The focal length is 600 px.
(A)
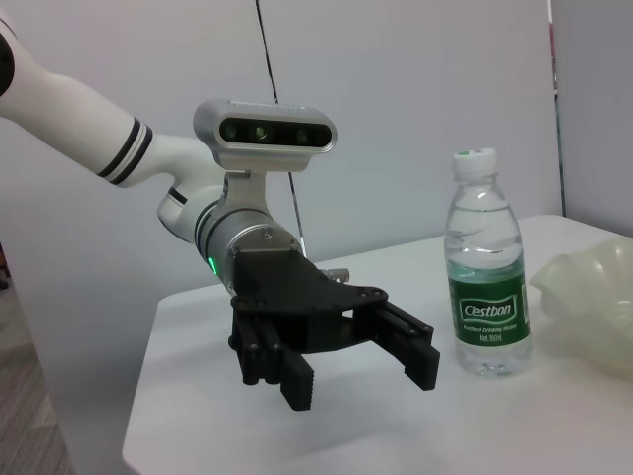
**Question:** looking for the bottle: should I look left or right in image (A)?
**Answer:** Right

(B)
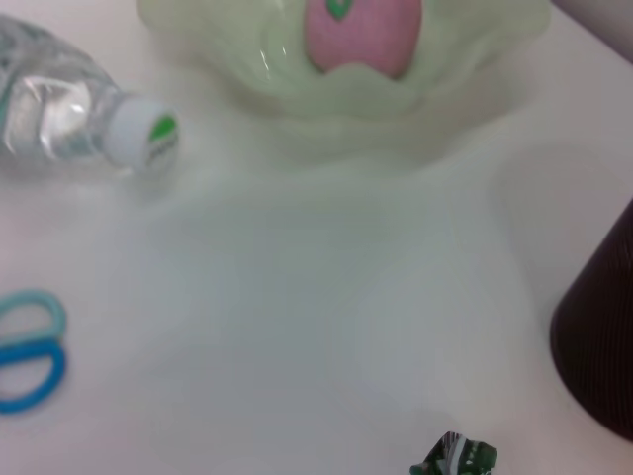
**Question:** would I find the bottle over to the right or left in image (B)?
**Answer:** Left

